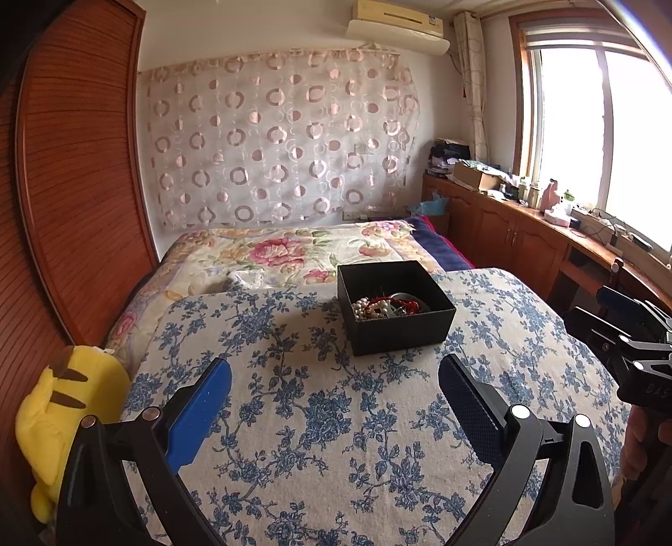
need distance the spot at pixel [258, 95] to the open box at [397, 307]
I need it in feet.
Straight line: 6.7 feet.
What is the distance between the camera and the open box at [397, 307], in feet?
I'd say 1.1 feet.
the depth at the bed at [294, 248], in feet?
I'd estimate 4.1 feet.
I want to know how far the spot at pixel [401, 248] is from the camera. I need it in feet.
4.1 feet from the camera.
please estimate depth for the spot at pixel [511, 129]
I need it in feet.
Estimated at 4.6 feet.
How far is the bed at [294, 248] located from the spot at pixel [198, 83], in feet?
approx 5.4 feet
